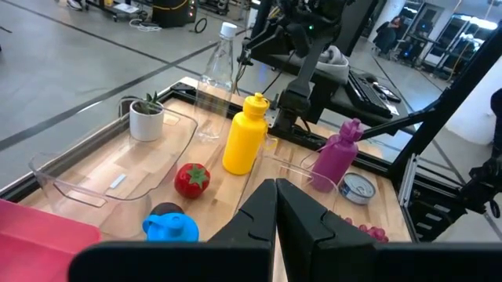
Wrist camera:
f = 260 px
right shift needed to reach the cap seen at [171, 227]? Reply YES or NO. NO
Project the fingertip-to-cap seen at [171, 227] vector onto the approach axis: how long is it? No need to be exact. 0.09 metres
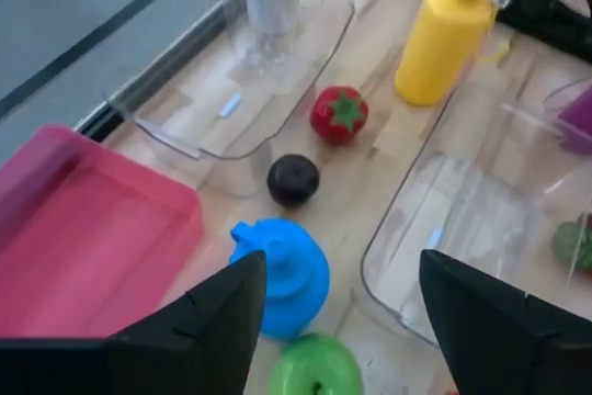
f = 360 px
right shift needed to reach the blue bottle? Reply YES or NO. NO
Project the fingertip-to-dark round fruit seen at [294, 175] vector onto the approach axis: how long is it? No need to be exact. 0.26 metres
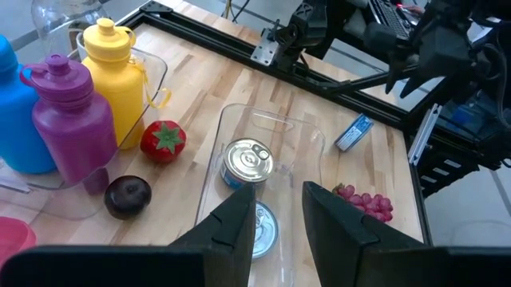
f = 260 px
right shift needed to reach the red strawberry seen at [164, 136]? Reply YES or NO. NO
Project the fingertip-to-red strawberry seen at [164, 136] vector onto the approach axis: how long is it? No need to be exact. 0.27 metres
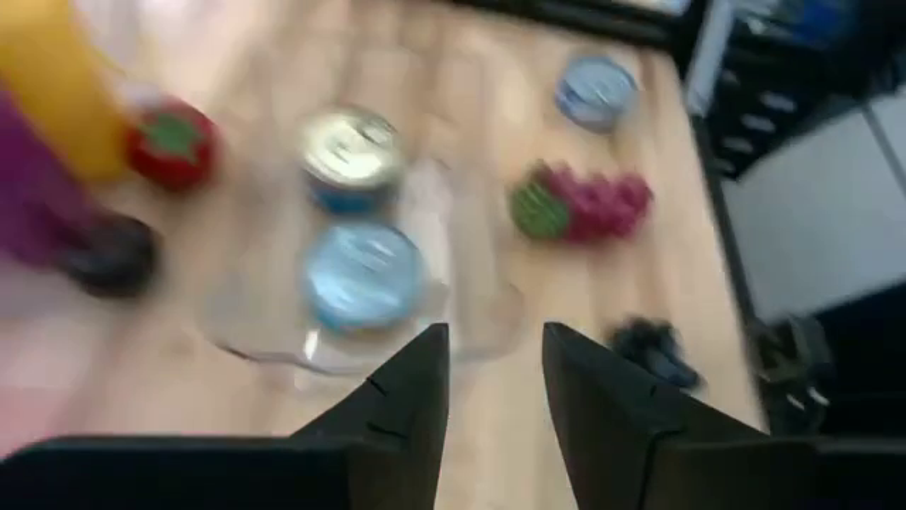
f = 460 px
right shift needed to reach the purple bottle? Reply YES or NO. NO
Project the fingertip-to-purple bottle vector onto the approach axis: how long is it? No need to be exact. 0.19 metres
